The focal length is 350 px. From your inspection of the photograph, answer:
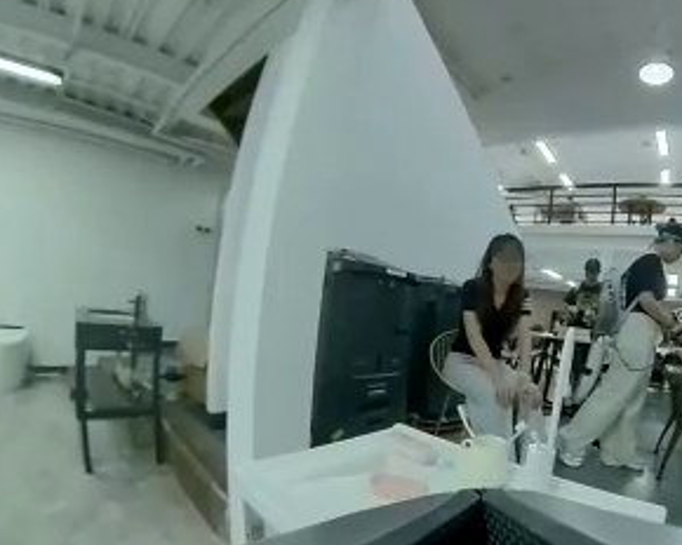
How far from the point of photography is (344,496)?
0.65m

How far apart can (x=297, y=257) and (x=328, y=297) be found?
435 millimetres

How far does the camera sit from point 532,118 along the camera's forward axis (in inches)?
250.86

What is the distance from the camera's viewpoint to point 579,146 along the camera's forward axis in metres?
6.24

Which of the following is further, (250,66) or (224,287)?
(250,66)

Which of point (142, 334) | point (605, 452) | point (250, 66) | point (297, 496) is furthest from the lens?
point (250, 66)

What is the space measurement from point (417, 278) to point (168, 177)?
3901 mm

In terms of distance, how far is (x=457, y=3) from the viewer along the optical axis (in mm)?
5441

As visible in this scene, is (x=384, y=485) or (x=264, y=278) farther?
(x=264, y=278)

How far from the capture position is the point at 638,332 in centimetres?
147.7

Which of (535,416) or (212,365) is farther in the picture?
(212,365)

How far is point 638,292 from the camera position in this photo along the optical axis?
153.8cm

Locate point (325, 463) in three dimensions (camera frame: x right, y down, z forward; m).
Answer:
(-0.054, 0.421, 0.748)

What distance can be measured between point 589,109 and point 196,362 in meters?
7.46

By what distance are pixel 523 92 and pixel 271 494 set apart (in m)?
8.14

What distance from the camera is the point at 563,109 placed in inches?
232.06

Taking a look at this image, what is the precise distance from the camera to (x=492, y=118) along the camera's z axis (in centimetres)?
698.8

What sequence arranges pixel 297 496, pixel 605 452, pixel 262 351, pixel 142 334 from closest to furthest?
pixel 297 496 → pixel 262 351 → pixel 605 452 → pixel 142 334

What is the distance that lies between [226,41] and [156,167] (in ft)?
8.06

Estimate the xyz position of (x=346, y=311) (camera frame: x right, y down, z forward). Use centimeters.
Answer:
(2.4, 18.3, 172.4)

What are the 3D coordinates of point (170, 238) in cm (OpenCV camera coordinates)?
(-212.8, -44.3, 461.0)

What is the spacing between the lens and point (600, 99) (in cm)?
535.4

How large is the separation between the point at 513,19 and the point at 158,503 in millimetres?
7818
